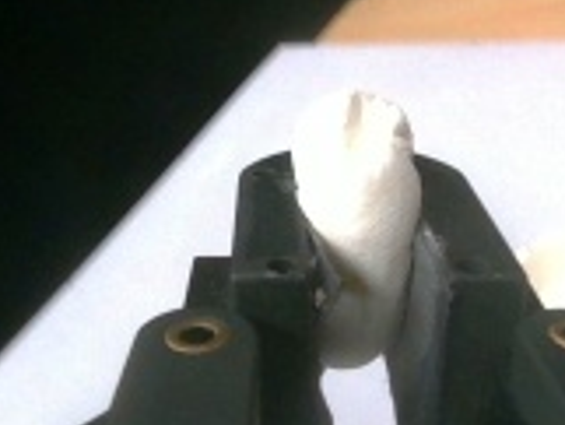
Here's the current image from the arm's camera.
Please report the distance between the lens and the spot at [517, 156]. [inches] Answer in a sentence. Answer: The camera is separated from the spot at [517, 156] by 14.3 inches.
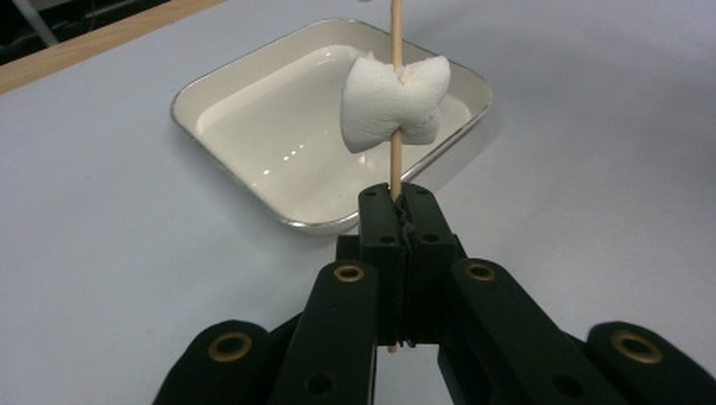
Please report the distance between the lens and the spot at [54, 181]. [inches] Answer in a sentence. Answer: The camera is separated from the spot at [54, 181] by 8.3 inches.
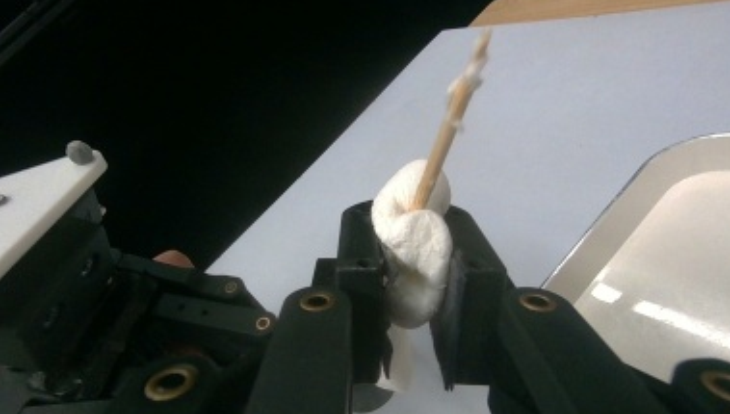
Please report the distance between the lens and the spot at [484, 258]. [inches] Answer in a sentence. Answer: The camera is separated from the spot at [484, 258] by 3.2 inches.
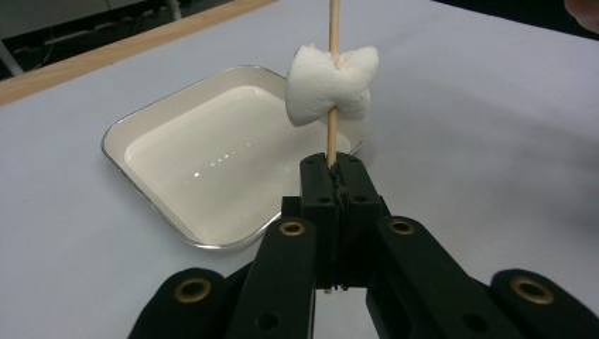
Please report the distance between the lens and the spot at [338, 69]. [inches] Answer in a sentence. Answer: The camera is separated from the spot at [338, 69] by 4.2 inches.
